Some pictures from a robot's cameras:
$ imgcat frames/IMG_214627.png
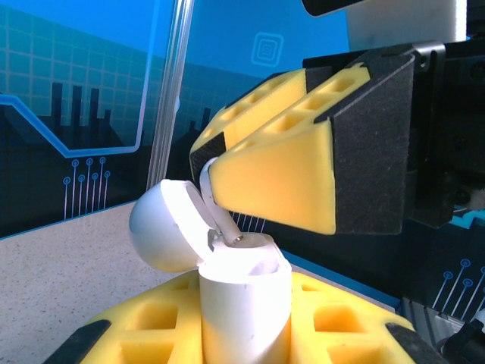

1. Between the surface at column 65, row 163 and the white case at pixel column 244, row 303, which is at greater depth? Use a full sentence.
As for the surface at column 65, row 163 and the white case at pixel column 244, row 303, the farther away is the surface at column 65, row 163.
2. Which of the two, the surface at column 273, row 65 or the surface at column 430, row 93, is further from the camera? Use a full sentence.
Between the surface at column 273, row 65 and the surface at column 430, row 93, the one lying at greater depth is the surface at column 273, row 65.
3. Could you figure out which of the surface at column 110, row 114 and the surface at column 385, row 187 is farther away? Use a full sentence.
Measured from the camera, the farther of the surface at column 110, row 114 and the surface at column 385, row 187 is the surface at column 110, row 114.
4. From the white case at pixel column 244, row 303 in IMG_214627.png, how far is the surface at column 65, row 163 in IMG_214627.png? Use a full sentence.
Between the white case at pixel column 244, row 303 in IMG_214627.png and the surface at column 65, row 163 in IMG_214627.png, the distance is 0.710 meters.
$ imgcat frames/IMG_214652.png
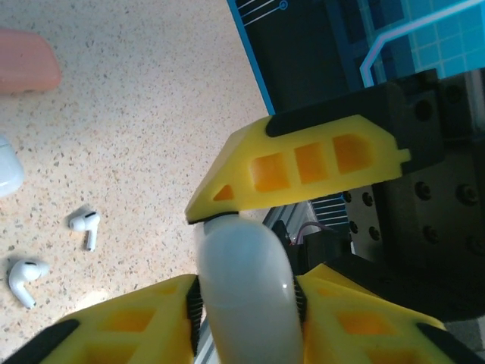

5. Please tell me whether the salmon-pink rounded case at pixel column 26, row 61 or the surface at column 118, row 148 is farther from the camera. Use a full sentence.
Between the salmon-pink rounded case at pixel column 26, row 61 and the surface at column 118, row 148, the greater distance from the camera belongs to the surface at column 118, row 148.
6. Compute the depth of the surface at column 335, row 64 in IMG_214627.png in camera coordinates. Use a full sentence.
The surface at column 335, row 64 in IMG_214627.png lies at roughly 0.133 meters from the camera.
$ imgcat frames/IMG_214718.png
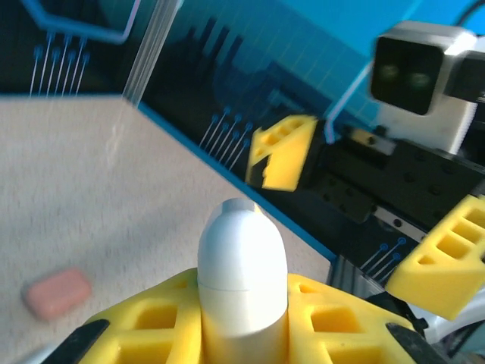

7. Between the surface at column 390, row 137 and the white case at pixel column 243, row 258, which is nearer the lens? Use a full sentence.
From the camera's viewpoint, the closer of the white case at pixel column 243, row 258 and the surface at column 390, row 137 is the white case at pixel column 243, row 258.
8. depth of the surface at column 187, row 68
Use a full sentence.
The estimated depth of the surface at column 187, row 68 from the camera is 0.785 meters.
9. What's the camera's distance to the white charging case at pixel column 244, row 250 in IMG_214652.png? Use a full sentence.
The white charging case at pixel column 244, row 250 in IMG_214652.png lies at roughly 0.068 meters from the camera.
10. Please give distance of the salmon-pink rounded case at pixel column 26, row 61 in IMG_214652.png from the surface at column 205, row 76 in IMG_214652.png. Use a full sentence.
The direct distance between the salmon-pink rounded case at pixel column 26, row 61 in IMG_214652.png and the surface at column 205, row 76 in IMG_214652.png works out to 0.276 meters.
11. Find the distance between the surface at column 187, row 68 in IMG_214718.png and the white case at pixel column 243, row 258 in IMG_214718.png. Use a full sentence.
Measured in 3D, the distance from the surface at column 187, row 68 in IMG_214718.png to the white case at pixel column 243, row 258 in IMG_214718.png is 0.803 meters.
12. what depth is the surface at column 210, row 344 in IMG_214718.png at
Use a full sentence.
Along the camera's viewing axis, the surface at column 210, row 344 in IMG_214718.png is 0.062 meters out.
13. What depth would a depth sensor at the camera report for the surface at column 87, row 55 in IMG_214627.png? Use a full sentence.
The estimated depth of the surface at column 87, row 55 in IMG_214627.png from the camera is 0.614 meters.
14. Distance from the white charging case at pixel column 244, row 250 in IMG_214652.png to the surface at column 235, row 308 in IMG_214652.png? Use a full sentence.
Measured point to point, the surface at column 235, row 308 in IMG_214652.png and the white charging case at pixel column 244, row 250 in IMG_214652.png are 0.012 meters apart.
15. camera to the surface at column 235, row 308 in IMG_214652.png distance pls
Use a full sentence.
The range from the camera to the surface at column 235, row 308 in IMG_214652.png is 0.064 meters.
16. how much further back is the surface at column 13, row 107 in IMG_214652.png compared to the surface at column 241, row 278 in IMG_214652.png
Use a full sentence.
The distance from the camera to the surface at column 13, row 107 in IMG_214652.png exceeds that to the surface at column 241, row 278 in IMG_214652.png by 0.154 meters.
